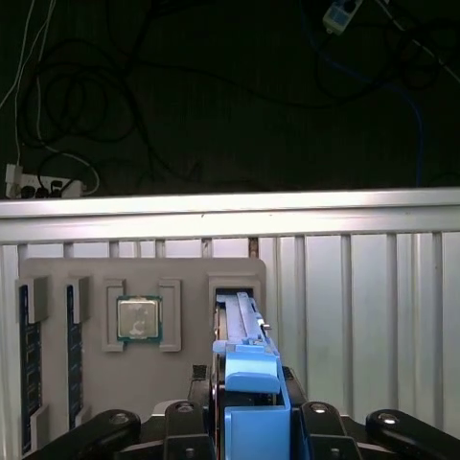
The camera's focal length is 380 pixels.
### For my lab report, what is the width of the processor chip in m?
0.034

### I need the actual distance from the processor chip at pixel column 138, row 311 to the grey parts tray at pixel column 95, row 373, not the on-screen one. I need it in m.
0.070

